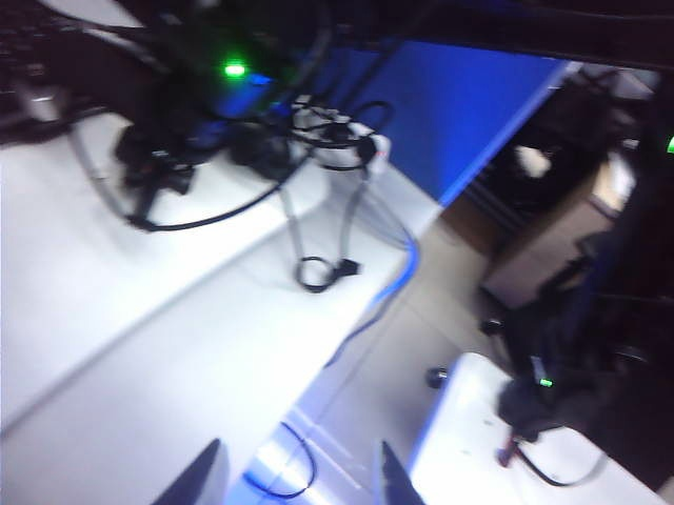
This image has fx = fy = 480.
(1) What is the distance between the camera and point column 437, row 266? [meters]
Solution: About 1.822 meters.
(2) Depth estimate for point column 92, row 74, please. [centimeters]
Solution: About 31.3 centimeters.
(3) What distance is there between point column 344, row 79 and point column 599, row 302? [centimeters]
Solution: About 47.4 centimeters.
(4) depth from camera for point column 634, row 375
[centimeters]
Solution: About 44.5 centimeters.
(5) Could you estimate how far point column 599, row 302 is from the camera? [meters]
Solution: About 0.396 meters.
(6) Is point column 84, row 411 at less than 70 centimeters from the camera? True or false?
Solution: True.
